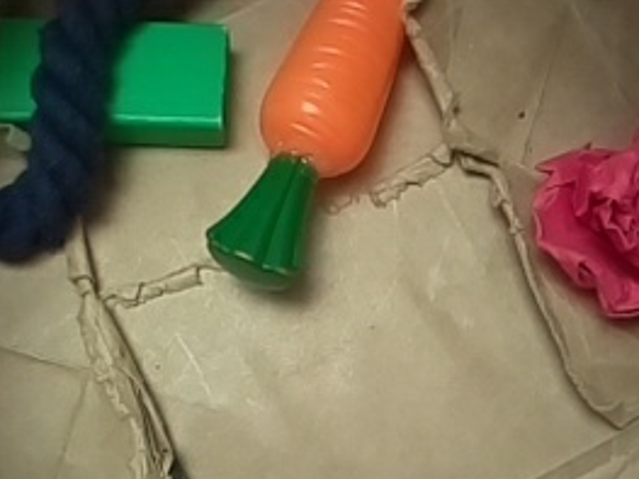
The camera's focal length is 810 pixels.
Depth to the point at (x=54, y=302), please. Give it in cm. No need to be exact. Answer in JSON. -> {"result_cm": 21}
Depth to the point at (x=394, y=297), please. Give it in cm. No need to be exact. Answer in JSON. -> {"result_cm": 22}
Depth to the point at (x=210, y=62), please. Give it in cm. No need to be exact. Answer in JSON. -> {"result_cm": 22}
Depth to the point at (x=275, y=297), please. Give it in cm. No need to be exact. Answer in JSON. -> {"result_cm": 22}
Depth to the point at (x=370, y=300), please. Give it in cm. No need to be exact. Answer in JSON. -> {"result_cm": 22}
